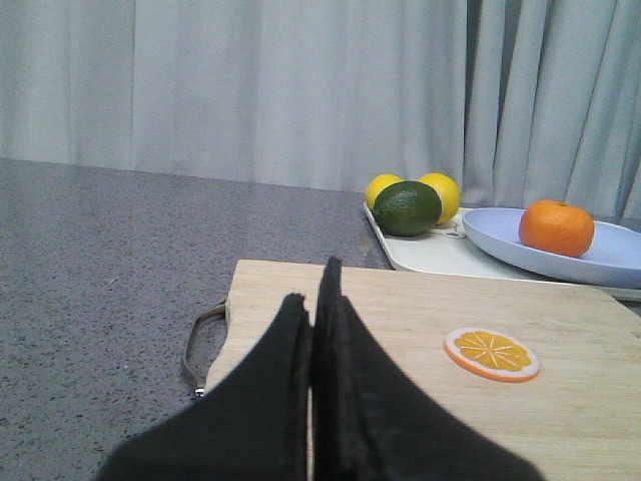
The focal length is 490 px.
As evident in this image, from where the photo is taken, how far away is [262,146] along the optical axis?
2.492 ft

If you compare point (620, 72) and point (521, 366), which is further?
point (620, 72)

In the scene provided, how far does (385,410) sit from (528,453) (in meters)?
0.202

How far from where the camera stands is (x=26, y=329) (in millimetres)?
310

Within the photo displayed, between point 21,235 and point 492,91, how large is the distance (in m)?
0.656

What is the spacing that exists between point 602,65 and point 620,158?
0.162m

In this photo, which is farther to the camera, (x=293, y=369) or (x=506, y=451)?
(x=293, y=369)

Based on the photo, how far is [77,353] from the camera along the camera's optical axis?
292 mm

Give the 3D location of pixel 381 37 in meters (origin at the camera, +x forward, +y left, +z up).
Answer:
(0.727, -0.088, 0.266)

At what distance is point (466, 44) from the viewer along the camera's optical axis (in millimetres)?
729

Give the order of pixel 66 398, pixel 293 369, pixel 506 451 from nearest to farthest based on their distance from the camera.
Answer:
pixel 506 451 < pixel 293 369 < pixel 66 398

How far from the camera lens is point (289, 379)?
0.080 metres

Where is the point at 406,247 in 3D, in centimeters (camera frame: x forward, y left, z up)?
(54.6, -9.4, -3.2)

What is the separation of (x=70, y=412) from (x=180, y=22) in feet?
1.911

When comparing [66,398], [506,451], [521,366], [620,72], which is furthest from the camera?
[620,72]

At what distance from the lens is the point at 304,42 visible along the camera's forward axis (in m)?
0.718

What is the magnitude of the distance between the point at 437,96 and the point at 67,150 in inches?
22.11

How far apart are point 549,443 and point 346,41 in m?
0.612

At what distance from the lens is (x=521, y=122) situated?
78.6 centimetres

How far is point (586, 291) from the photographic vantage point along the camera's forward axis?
0.443 m

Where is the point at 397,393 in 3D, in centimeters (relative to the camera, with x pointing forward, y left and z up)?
(7.6, -1.2, -2.7)

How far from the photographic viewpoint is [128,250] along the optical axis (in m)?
0.454
